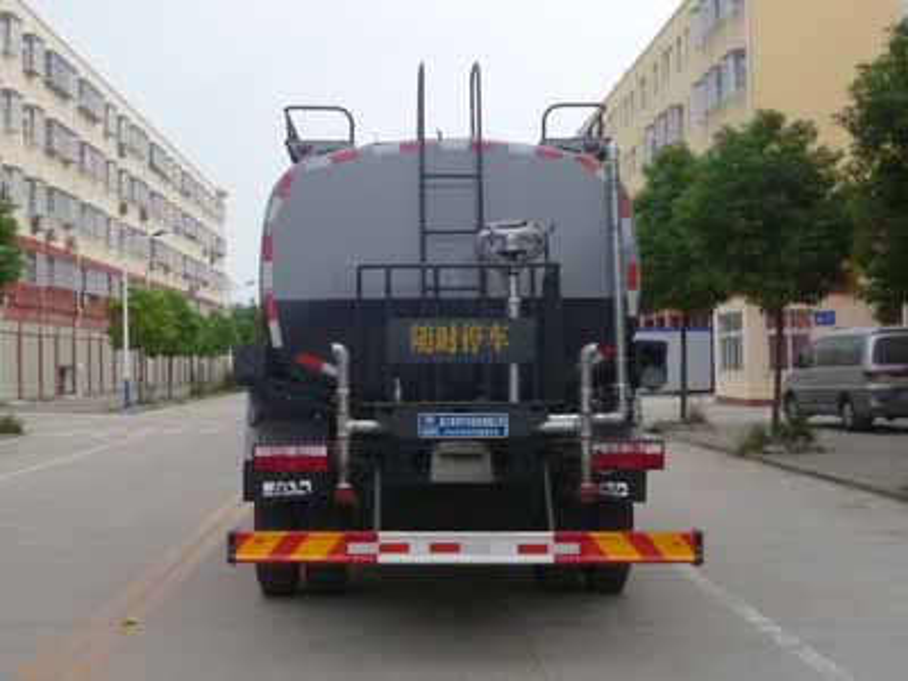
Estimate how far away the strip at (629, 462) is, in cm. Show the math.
Edges: (594, 461), (665, 461)
Actual span ≈ 38.3 cm
Span in pixels = 665 - 594 = 71 px
Focal length ≈ 730 px
Distance from the camera = focal length × actual span / span in pixels = 730 × 38.3 / 71 = 393.8 cm
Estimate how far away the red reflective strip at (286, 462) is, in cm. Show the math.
Edges: (253, 463), (328, 463)
Actual span ≈ 40.3 cm
Span in pixels = 328 - 253 = 75 px
Distance from the camera = focal length × actual span / span in pixels = 730 × 40.3 / 75 = 392.3 cm
